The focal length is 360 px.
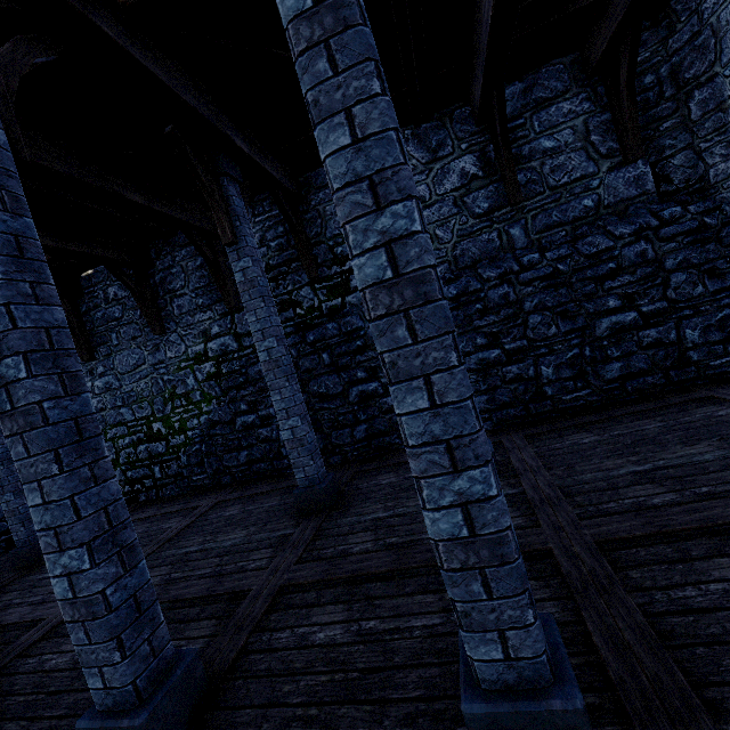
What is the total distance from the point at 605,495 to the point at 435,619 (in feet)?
7.23

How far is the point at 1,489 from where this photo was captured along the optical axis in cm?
694

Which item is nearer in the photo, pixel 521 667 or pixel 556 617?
pixel 521 667

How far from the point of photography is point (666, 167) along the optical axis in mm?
6184

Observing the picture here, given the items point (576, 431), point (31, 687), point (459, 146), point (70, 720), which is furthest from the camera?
point (459, 146)

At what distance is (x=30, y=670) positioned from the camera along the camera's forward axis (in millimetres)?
3674

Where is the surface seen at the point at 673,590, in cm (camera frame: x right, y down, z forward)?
(204, 149, 242)

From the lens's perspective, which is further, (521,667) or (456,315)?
(456,315)

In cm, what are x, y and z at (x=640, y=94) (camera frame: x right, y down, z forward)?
(467, -459, 619)

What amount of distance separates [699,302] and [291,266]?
7.33 meters

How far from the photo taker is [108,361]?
923 centimetres

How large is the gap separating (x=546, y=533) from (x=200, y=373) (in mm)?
7843

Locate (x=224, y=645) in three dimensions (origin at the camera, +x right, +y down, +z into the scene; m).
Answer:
(-1.21, 2.41, 3.14)

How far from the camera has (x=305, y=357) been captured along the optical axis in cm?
768

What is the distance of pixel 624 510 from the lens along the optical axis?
3.39 meters

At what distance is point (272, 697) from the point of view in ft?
8.27

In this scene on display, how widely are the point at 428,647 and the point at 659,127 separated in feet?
27.2

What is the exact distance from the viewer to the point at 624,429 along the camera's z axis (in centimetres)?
512

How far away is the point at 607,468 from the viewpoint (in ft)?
13.9

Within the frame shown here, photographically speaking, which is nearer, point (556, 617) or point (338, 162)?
point (338, 162)

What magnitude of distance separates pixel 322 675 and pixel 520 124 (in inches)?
323

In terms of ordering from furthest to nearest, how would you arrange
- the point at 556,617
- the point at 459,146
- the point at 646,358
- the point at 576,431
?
the point at 459,146 > the point at 646,358 > the point at 576,431 > the point at 556,617

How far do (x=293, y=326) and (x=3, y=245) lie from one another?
5.82 meters
